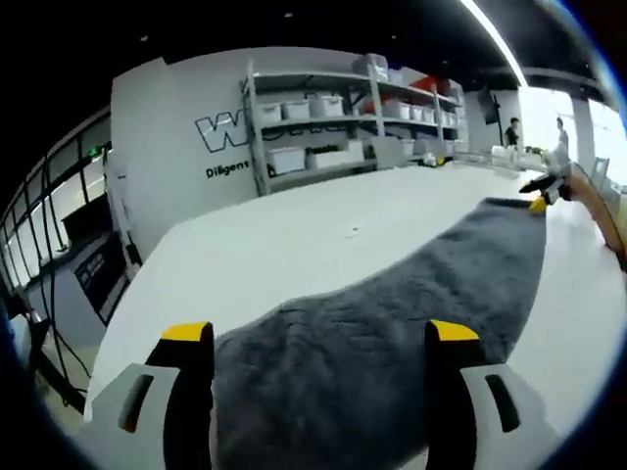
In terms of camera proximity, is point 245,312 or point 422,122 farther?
point 422,122

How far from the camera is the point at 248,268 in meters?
0.314

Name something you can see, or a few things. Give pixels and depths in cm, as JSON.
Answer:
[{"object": "white table", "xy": [294, 244], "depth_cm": 37.6}, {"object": "grey plush towel", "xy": [392, 323], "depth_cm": 16.7}]

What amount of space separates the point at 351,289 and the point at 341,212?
0.297 metres

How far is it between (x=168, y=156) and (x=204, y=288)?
237.6 cm

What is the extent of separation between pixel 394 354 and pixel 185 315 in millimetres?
246

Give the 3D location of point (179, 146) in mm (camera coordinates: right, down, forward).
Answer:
(-1588, -1008, 1854)

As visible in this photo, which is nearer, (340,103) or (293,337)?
(293,337)

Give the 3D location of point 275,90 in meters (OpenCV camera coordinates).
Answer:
(-0.543, -1.849, 2.185)

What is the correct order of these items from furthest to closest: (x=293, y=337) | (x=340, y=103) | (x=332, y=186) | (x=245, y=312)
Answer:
(x=340, y=103), (x=332, y=186), (x=245, y=312), (x=293, y=337)

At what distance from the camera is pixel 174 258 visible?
403 mm

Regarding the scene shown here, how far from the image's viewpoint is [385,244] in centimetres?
32.3

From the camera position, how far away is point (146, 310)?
8.81 inches

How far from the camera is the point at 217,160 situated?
2142 mm

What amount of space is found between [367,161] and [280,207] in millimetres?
2110

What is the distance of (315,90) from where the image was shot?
242.4cm

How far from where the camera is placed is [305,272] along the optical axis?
283 millimetres

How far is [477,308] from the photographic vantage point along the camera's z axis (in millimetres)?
152
